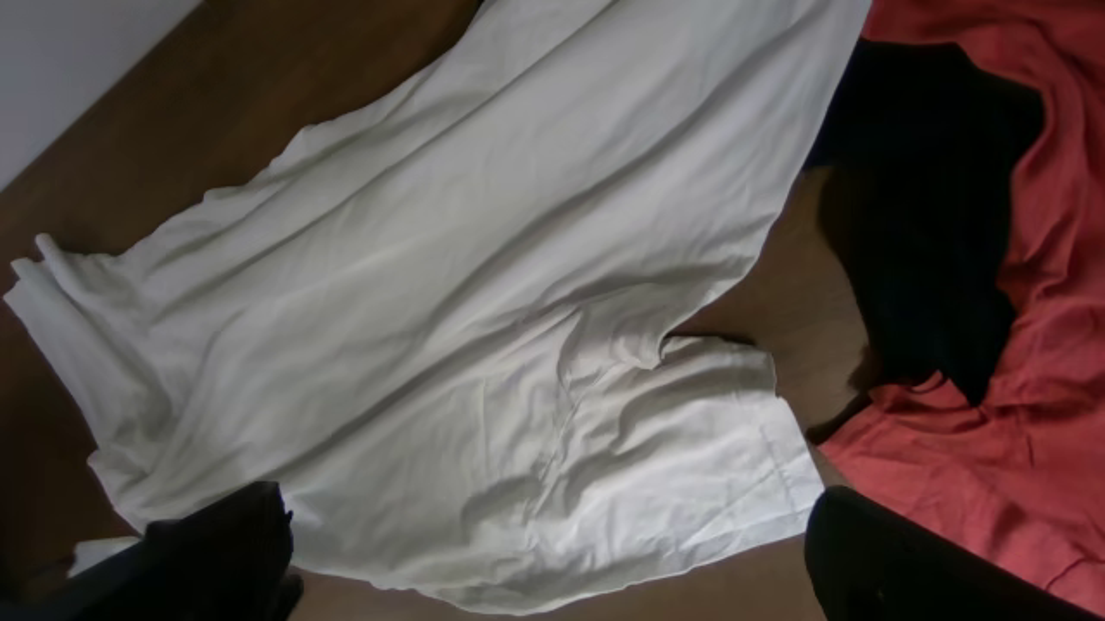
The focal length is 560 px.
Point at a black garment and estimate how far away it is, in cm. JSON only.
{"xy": [934, 126], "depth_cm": 29.0}
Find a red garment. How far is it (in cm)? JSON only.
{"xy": [988, 471], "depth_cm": 30.5}
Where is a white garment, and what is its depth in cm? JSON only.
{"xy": [370, 337], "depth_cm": 41.6}
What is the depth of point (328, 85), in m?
0.401
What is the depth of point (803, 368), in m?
0.349
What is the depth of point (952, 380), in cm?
30.4
